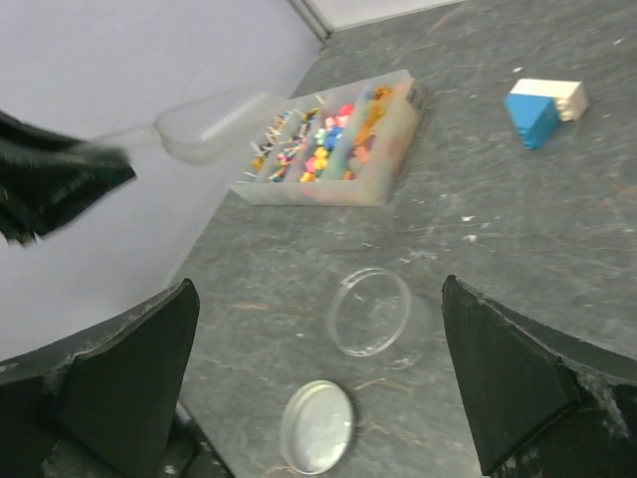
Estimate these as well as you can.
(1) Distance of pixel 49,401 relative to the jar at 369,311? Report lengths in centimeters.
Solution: 39.3
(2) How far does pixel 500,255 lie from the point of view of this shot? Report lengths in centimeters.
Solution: 39.0
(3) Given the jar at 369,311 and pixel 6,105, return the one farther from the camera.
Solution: pixel 6,105
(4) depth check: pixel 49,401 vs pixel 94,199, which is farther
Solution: pixel 94,199
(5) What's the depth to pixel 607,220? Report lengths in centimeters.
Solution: 34.4
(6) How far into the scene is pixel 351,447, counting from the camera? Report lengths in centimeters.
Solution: 38.7
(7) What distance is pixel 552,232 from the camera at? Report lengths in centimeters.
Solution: 36.9
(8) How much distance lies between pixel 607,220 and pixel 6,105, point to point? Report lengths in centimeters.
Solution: 79.5
